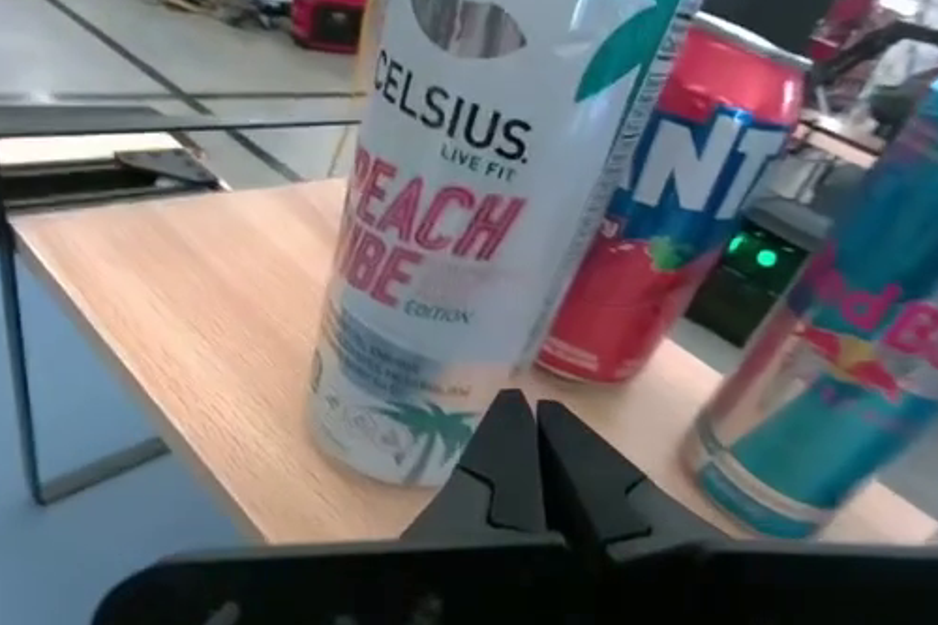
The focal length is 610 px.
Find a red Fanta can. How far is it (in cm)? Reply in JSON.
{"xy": [653, 228], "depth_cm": 18.1}
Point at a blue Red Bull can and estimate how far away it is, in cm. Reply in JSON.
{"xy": [880, 304], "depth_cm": 15.0}
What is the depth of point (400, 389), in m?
0.136
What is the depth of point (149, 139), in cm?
55.5
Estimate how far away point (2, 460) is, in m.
0.286
